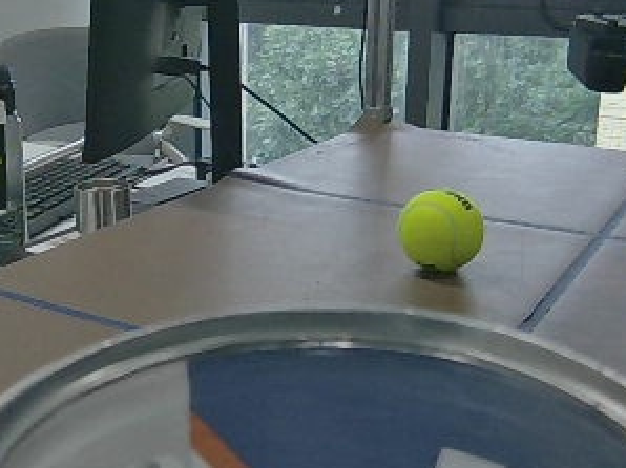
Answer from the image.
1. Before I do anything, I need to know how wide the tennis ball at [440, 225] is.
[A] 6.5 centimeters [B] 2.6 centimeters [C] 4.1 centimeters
A
